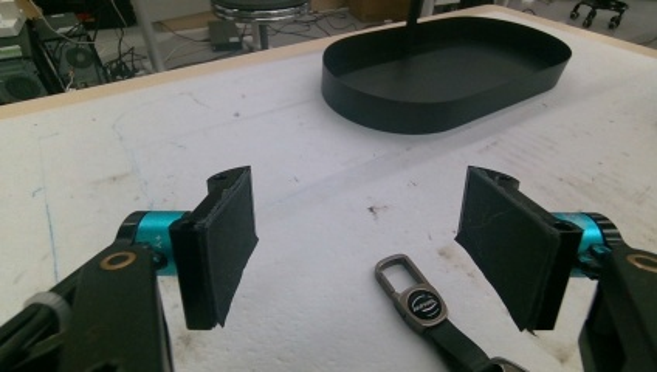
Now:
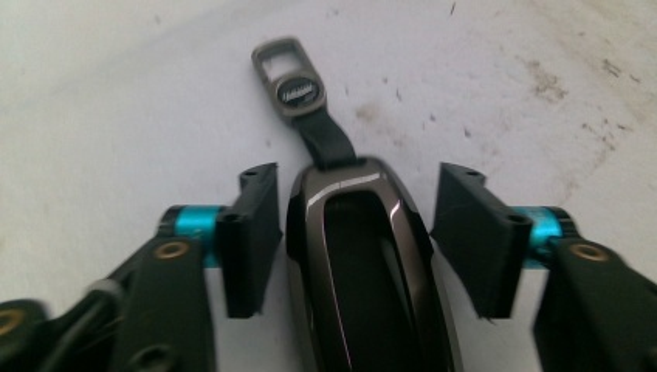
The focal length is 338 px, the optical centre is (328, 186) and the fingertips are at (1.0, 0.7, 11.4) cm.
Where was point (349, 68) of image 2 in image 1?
[428, 222]
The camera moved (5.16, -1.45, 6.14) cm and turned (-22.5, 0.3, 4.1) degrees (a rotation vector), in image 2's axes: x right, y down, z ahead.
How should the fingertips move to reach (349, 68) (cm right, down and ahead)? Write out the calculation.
In image 1: (428, 222)
Lens distortion: small
With the camera's turn undone = (428, 222) rotated by (22.5, -0.3, -4.1) degrees = (428, 79)
Disparity in x = 428 - 349 = 79 px
Pixels from centre = 428 - 328 = 100 px
Depth = (focal length * move right - pixels from centre * move ahead) / disparity = (338 * 5.16 - 100 * 6.14) / 79 = (1744.08 - 614) / 79 = 1130.08 / 79 = 14.3 cm
Right of the camera = (x - centre x) * depth / focal length = (349 - 328) * 14.3 / 338 = 0.9 cm
Down from the camera = (y - centre y) * depth / focal length = (68 - 186) * 14.3 / 338 = -5.0 cm
From the fingertips = (right, down, depth) - fingertips = (0.9, -5.0, 14.3) - (1.0, 0.7, 11.4) = (-0.1, -5.7, 2.9) cm
Is that point where the fingertips would close? no
